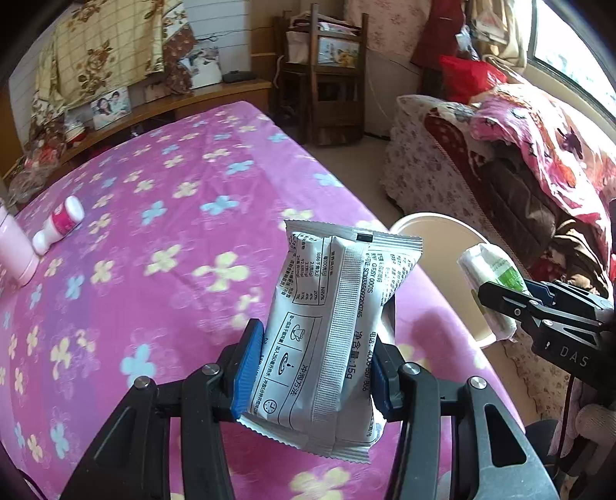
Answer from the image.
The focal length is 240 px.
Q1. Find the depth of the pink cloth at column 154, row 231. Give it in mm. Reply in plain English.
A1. The image puts the pink cloth at column 154, row 231 at a depth of 232 mm.

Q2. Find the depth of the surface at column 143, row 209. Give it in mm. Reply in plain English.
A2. The image puts the surface at column 143, row 209 at a depth of 257 mm.

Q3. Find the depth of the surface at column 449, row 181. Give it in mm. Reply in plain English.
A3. The image puts the surface at column 449, row 181 at a depth of 606 mm.

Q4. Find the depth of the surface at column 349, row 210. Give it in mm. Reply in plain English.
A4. The image puts the surface at column 349, row 210 at a depth of 263 mm.

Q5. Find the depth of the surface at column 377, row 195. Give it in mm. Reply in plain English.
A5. The image puts the surface at column 377, row 195 at a depth of 1009 mm.

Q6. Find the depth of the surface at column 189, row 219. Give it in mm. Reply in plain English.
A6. The image puts the surface at column 189, row 219 at a depth of 245 mm.

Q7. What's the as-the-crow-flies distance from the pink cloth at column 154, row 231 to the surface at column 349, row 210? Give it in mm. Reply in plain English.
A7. The vector from the pink cloth at column 154, row 231 to the surface at column 349, row 210 has a length of 229 mm.

